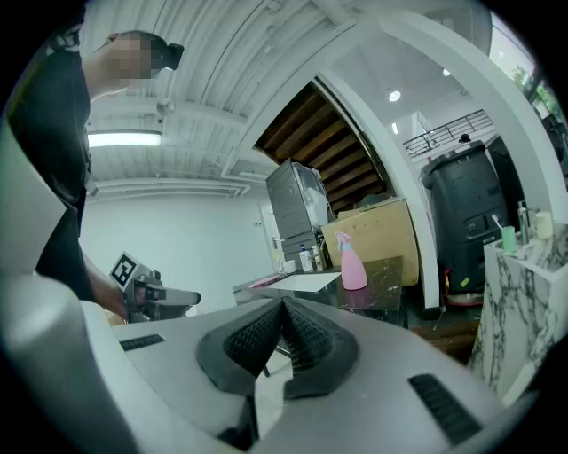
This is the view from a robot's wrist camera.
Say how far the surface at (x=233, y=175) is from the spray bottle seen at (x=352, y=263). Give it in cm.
258.0
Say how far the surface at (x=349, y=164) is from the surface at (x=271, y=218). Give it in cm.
213.7
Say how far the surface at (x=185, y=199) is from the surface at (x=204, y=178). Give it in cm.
60.2
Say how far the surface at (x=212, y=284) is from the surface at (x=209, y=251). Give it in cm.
61.6
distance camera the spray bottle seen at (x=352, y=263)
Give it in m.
0.408
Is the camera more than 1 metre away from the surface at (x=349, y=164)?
Yep
